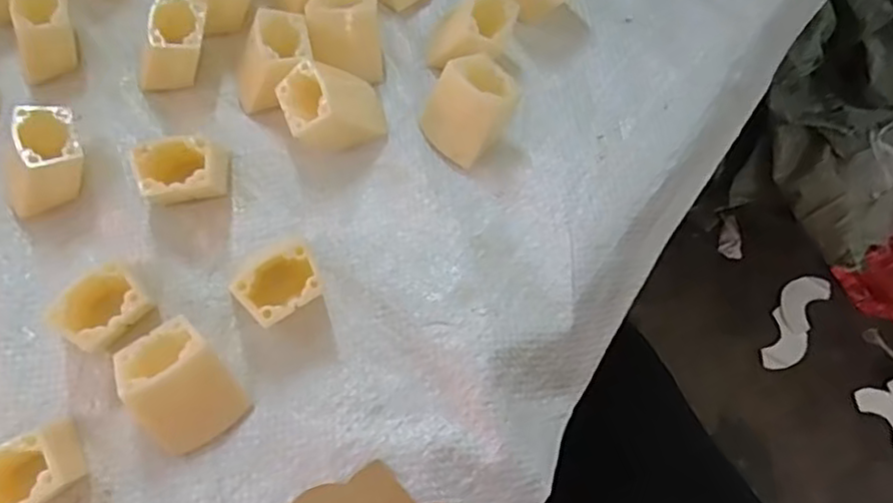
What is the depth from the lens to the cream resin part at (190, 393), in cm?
26.3
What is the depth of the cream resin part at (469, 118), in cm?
32.3
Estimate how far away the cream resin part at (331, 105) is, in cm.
32.0
